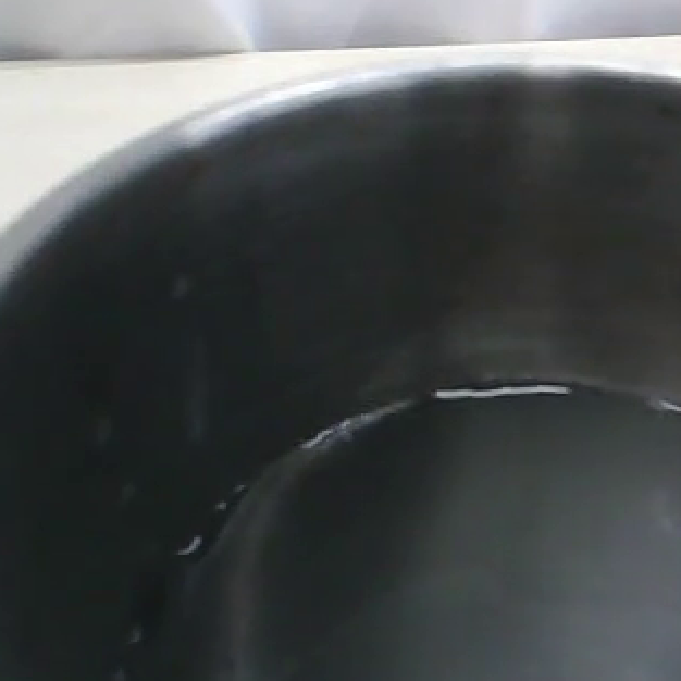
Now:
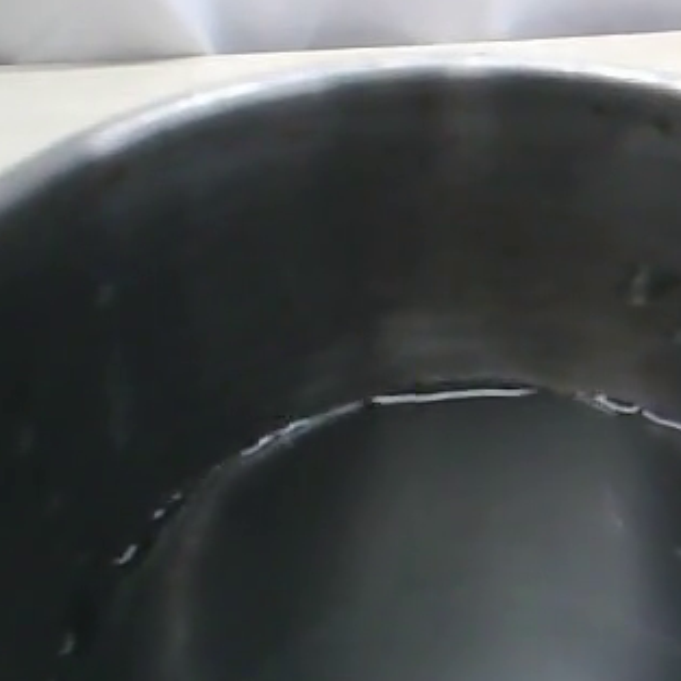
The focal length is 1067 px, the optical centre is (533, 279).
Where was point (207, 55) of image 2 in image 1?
[248, 52]
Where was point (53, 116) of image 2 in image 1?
[96, 110]
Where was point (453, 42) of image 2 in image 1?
[490, 42]
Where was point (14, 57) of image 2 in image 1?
[58, 52]
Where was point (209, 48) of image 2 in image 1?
[250, 46]
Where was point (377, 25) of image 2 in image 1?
[415, 24]
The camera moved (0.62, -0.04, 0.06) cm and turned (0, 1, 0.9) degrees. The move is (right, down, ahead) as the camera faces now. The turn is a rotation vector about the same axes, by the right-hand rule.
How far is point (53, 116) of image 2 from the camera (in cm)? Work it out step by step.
In image 1: (96, 110)
Lens distortion: small
Without the rotation = (96, 110) rotated by (0, -1, -0.9) degrees = (71, 116)
Disparity in x = 71 - 53 = 18 px
Pixels from centre = 71 - 533 = -462 px
Depth = (focal length × move right - pixels from centre × move ahead) / disparity = (1067 × 0.62 - (-462) × 0.06) / 18 = (661.54 - (-27.72)) / 18 = 689.26 / 18 = 38.3 cm
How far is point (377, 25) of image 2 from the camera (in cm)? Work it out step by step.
In image 1: (415, 24)
Lens distortion: small
Without the rotation = (415, 24) rotated by (0, -1, -0.9) degrees = (392, 25)
Disparity in x = 392 - 377 = 15 px
Pixels from centre = 392 - 533 = -141 px
Depth = (focal length × move right - pixels from centre × move ahead) / disparity = (1067 × 0.62 - (-141) × 0.06) / 15 = (661.54 - (-8.46)) / 15 = 670 / 15 = 44.7 cm
